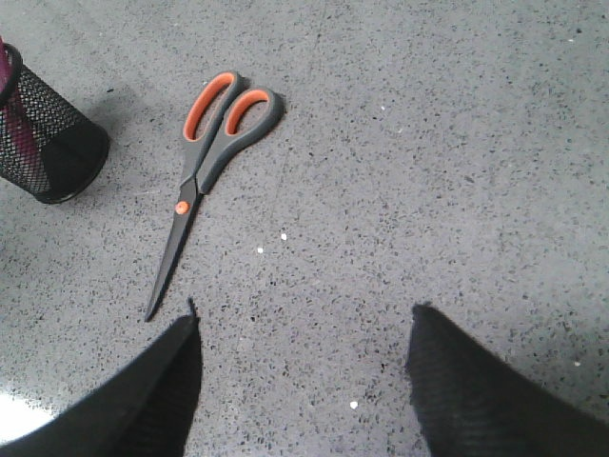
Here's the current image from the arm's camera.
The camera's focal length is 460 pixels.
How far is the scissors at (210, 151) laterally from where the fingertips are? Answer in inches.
Close to 2.7 in left.
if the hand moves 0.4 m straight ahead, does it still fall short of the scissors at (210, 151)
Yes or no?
No
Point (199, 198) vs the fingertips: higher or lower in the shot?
In the shot, point (199, 198) appears higher than the fingertips.
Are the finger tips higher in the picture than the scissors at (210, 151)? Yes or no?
No.
